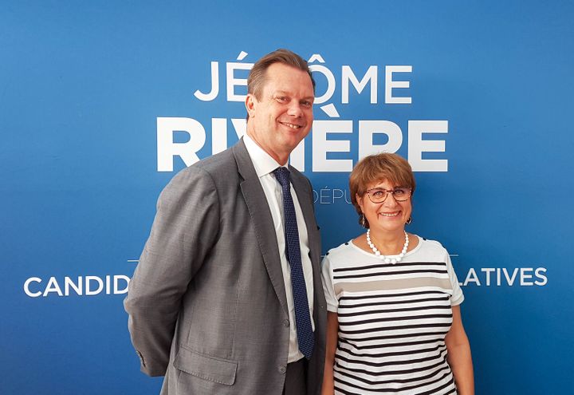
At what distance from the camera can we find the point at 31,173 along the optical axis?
5.43ft

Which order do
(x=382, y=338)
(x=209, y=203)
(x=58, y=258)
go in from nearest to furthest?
(x=209, y=203) < (x=382, y=338) < (x=58, y=258)

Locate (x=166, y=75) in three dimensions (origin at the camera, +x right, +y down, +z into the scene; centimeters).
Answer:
(-48, -49, 170)

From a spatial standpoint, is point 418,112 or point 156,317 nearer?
point 156,317

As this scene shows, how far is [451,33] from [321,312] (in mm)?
1272

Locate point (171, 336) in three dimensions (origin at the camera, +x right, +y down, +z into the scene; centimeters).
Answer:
(-35, 42, 130)

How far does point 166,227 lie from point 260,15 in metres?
1.02

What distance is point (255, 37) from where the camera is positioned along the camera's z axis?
1720 millimetres

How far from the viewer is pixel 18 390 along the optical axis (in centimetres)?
171

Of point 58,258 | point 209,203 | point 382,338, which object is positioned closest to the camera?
point 209,203

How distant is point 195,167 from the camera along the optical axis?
1184 millimetres

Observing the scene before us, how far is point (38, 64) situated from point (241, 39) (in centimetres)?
79

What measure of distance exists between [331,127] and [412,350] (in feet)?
2.97

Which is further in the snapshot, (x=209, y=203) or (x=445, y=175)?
(x=445, y=175)

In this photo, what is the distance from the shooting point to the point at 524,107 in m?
1.82

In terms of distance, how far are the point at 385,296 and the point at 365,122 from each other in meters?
0.75

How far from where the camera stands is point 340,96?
1.76m

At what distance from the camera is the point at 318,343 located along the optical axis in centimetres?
136

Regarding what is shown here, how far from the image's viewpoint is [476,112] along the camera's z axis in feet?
5.93

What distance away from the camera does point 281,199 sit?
4.38ft

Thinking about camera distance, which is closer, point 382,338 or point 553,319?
point 382,338

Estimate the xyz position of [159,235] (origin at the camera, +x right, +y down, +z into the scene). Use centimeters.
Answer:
(-34, 10, 115)

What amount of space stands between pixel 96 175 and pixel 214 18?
78 centimetres
